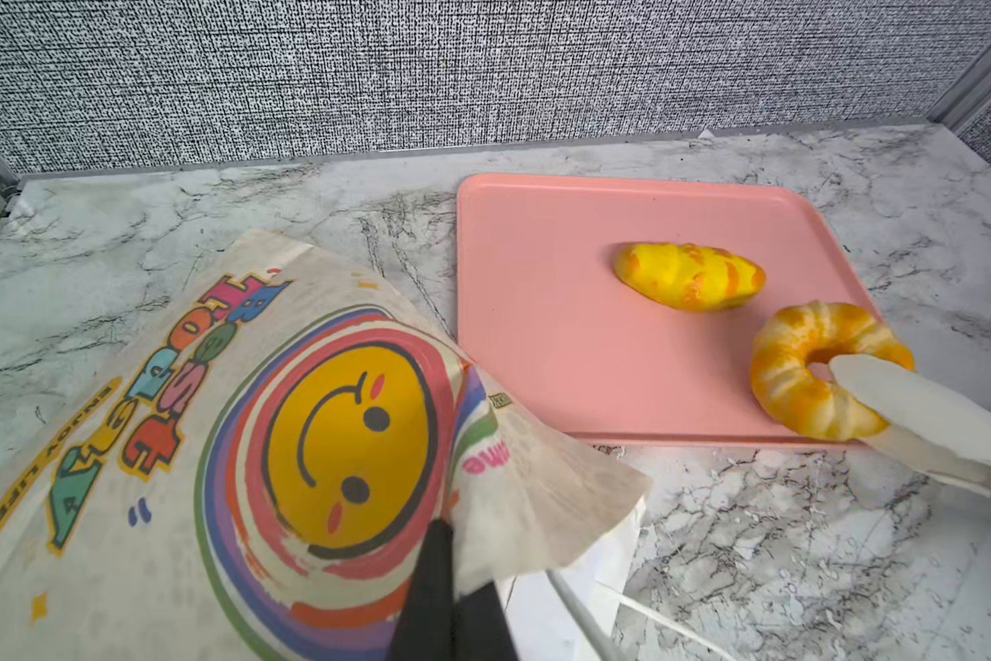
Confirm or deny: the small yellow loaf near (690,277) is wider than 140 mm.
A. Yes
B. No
B. No
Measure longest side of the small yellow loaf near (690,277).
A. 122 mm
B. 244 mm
A. 122 mm
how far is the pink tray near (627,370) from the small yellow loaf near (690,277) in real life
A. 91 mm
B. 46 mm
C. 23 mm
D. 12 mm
A. 91 mm
